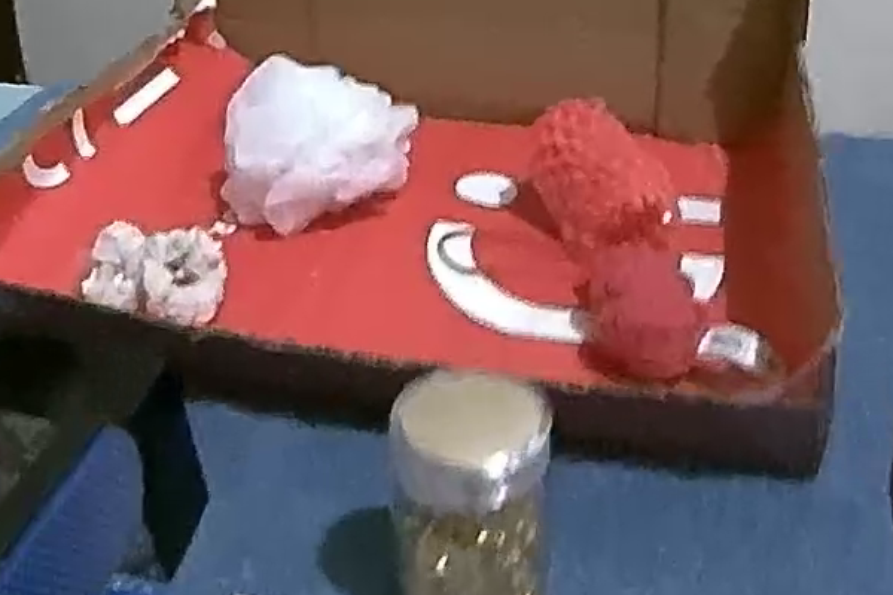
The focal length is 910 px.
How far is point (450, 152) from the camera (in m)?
0.510
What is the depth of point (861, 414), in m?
0.322
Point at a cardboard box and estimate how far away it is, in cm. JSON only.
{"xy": [474, 6], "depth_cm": 51.5}
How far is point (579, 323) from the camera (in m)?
0.373
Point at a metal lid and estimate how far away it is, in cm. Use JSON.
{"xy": [474, 435], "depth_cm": 21.5}
